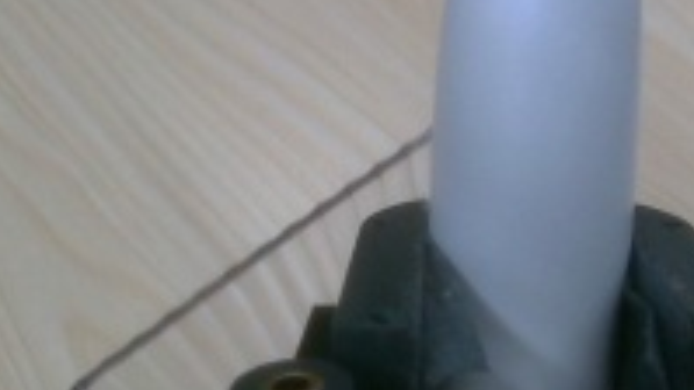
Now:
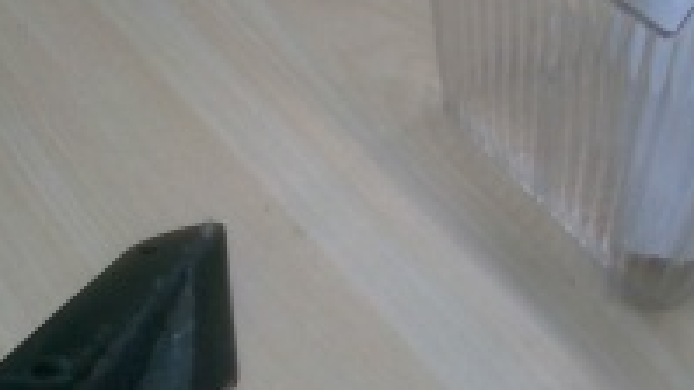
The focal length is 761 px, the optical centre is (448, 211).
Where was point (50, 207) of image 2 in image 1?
out of view
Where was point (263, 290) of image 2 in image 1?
out of view
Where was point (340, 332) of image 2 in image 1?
out of view
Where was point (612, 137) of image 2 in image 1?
out of view
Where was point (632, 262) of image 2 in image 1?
out of view
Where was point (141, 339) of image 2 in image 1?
on the gripper
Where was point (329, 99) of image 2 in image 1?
out of view
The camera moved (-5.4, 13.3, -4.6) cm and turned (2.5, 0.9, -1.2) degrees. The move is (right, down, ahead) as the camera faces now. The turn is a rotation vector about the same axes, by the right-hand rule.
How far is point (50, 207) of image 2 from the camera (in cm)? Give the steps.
In image 1: out of view, so can't triangulate
Depth by eye ≈ 22.3 cm
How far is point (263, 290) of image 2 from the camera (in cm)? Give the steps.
In image 1: out of view, so can't triangulate
Depth by eye ≈ 20.6 cm
